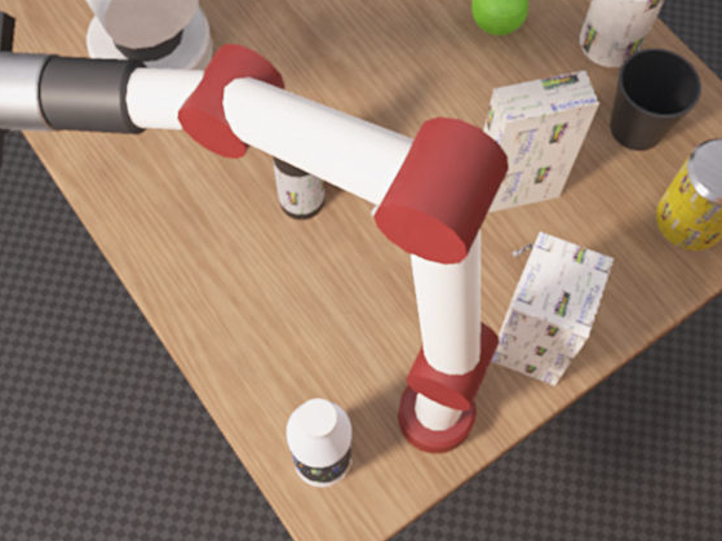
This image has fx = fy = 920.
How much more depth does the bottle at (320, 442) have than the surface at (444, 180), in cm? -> 27.3 cm
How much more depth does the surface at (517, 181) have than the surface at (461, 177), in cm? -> 44.9 cm
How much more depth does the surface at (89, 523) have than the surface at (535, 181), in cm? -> 51.5 cm
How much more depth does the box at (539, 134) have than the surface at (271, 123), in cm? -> 26.0 cm
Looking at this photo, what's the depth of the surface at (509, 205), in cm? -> 97.8 cm
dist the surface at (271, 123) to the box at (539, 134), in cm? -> 34.3 cm
